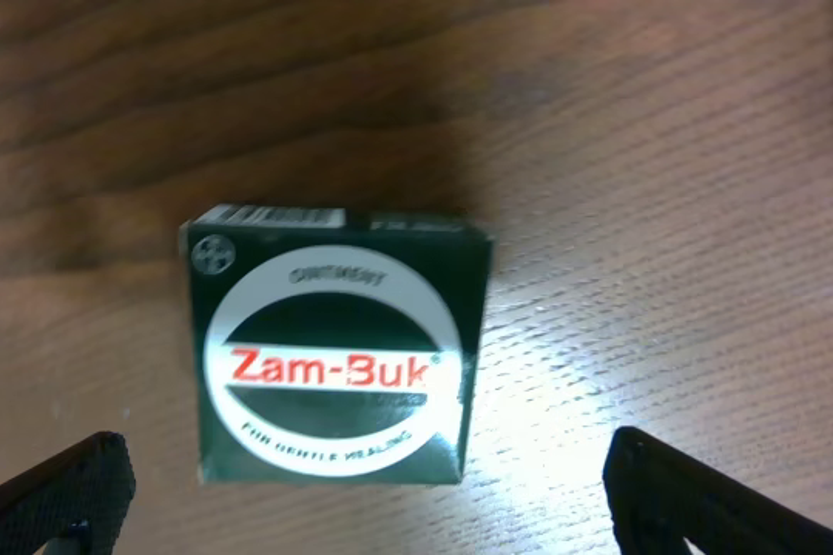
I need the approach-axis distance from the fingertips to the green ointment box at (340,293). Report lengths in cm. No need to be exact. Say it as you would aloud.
two centimetres
